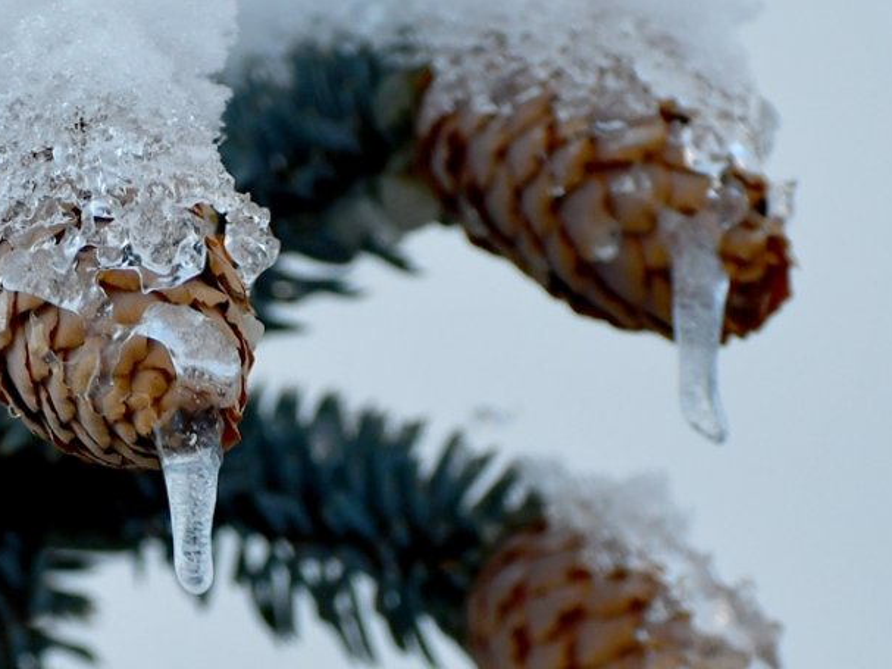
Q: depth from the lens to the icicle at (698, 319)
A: around 0.282 meters
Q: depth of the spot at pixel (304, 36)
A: around 0.323 meters
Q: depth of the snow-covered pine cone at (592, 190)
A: around 0.287 meters
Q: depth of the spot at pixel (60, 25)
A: around 0.259 meters
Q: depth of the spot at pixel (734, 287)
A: around 0.286 meters
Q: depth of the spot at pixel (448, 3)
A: around 0.315 meters
